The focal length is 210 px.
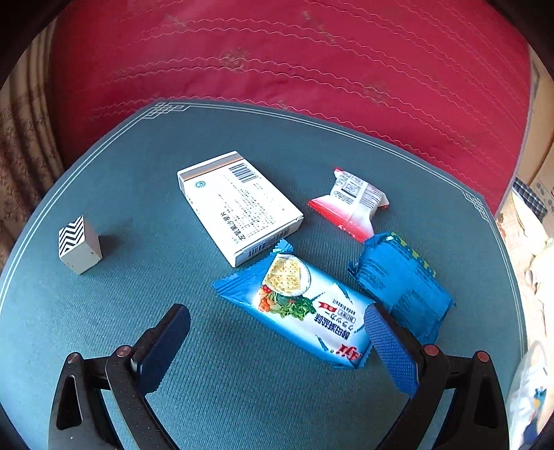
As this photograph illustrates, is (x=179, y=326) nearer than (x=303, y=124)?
Yes

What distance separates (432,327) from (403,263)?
57mm

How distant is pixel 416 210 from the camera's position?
9.07 inches

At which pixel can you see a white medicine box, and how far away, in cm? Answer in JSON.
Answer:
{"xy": [239, 208], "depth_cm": 15.6}

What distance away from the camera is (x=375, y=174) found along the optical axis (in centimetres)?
25.5

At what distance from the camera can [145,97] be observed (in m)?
0.365

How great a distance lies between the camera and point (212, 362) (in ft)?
0.372

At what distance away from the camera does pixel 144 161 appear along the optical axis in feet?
0.673

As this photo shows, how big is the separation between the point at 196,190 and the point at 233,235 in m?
0.055

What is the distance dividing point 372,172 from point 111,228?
12.10 inches

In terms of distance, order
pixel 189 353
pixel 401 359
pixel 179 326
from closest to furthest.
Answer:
pixel 401 359 < pixel 179 326 < pixel 189 353

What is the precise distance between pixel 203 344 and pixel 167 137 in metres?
0.260

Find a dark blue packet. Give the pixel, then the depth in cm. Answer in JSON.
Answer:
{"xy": [398, 287], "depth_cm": 13.5}

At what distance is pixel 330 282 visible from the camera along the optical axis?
0.431 ft

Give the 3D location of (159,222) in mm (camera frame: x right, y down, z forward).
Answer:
(-102, -18, 163)

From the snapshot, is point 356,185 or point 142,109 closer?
point 356,185

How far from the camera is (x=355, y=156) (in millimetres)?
271

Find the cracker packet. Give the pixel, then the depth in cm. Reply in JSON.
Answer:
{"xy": [305, 308], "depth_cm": 12.1}

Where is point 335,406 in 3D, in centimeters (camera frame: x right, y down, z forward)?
(3.7, 10.6, 10.6)

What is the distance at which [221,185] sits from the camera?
16.7 centimetres
